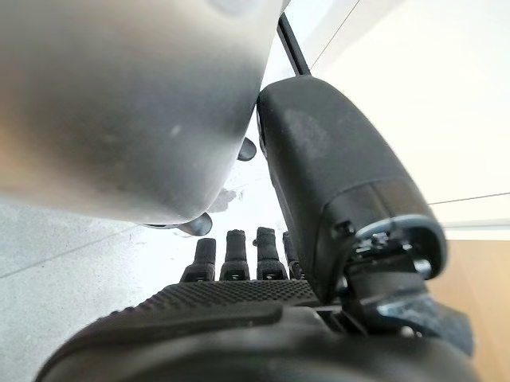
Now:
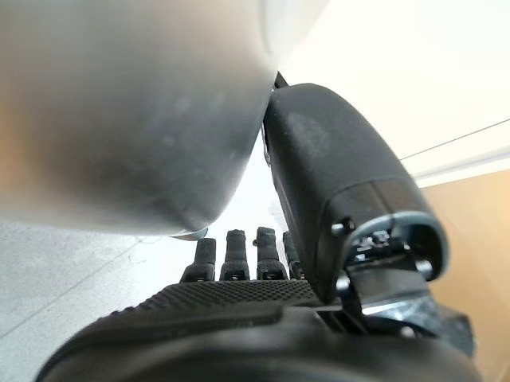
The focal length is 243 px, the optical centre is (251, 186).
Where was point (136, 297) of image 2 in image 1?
[127, 276]
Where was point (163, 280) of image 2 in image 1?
[156, 267]
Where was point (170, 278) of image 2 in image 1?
[163, 267]
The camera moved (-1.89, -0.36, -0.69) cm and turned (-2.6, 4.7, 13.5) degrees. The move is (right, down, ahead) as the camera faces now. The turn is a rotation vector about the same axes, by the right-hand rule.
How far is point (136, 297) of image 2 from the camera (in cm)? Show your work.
Match in image 1: (127, 276)
Lens distortion: small
With the camera's turn undone = (127, 276) rotated by (2.6, -4.7, -13.5) degrees = (128, 297)
Disparity in x = 128 - 136 = -8 px, too small to triangulate
Estimated depth ≈ 61.1 cm
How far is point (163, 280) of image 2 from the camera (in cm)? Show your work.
Match in image 1: (156, 267)
Lens distortion: small
With the camera's turn undone = (156, 267) rotated by (2.6, -4.7, -13.5) degrees = (155, 280)
Disparity in x = 155 - 163 = -8 px, too small to triangulate
Estimated depth ≈ 64.1 cm
